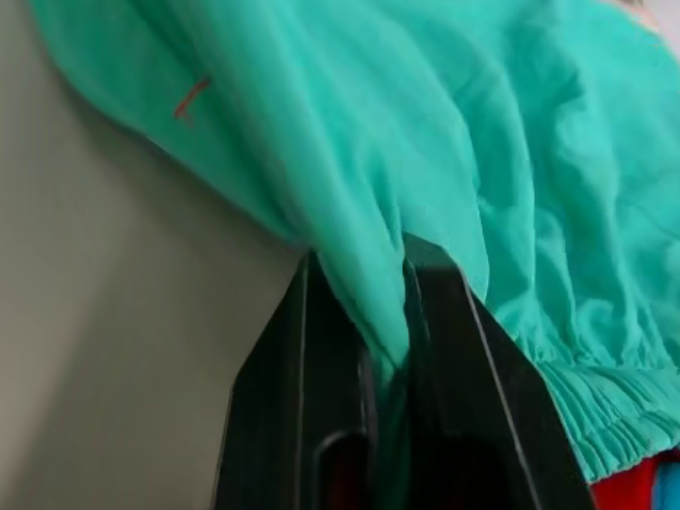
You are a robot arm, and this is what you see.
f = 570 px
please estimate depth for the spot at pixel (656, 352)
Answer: 163 mm, roughly.
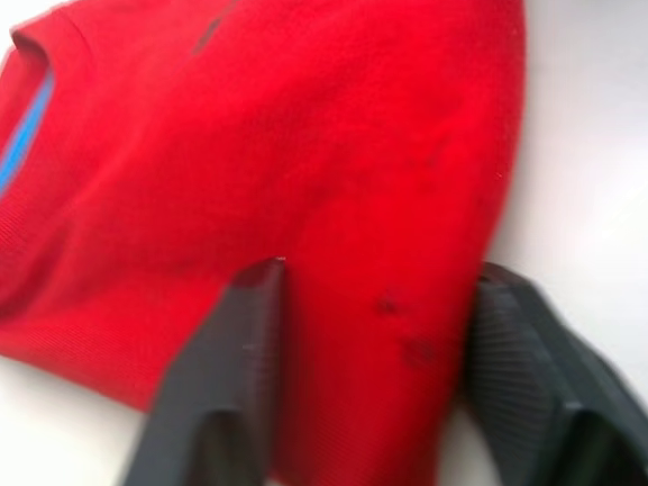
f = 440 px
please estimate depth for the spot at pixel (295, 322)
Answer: 88 mm, roughly.
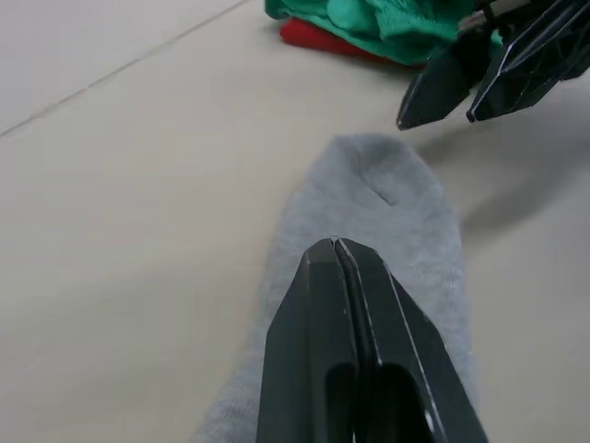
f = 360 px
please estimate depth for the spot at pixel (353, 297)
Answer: 67 mm, roughly.
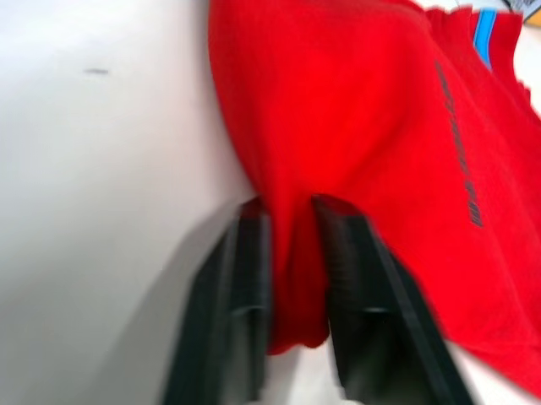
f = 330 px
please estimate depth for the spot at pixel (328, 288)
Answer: 71 mm, roughly.
